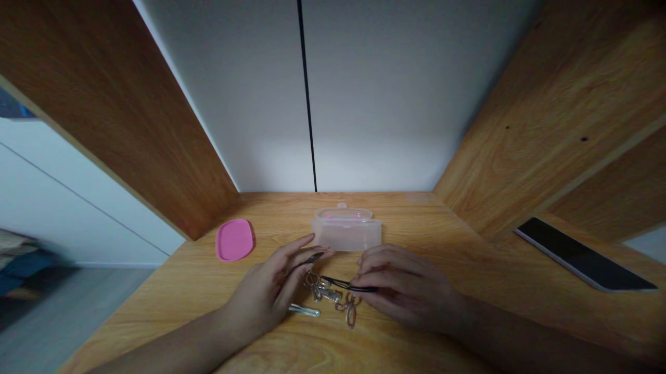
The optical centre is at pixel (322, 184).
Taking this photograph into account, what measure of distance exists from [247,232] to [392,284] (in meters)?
0.282

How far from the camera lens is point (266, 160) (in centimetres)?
43.7

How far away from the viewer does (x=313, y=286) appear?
9.26 inches

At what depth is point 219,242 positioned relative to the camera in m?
0.315

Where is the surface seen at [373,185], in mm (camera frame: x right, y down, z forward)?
(145, 3, 464)

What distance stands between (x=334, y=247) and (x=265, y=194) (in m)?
0.284

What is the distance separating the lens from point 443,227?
0.343 meters

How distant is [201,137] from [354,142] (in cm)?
33.9

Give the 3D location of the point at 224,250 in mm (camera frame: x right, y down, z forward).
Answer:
(-181, 163, 300)

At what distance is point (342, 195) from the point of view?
46.0 centimetres

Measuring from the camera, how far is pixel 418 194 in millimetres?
449

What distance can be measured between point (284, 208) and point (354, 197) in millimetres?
188

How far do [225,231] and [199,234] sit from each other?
0.186ft

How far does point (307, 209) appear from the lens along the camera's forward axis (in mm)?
406

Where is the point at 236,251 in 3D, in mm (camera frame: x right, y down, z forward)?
(-158, 163, 298)

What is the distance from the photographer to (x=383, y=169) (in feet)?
1.436

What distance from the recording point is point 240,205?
432mm

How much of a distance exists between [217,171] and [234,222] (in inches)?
6.54
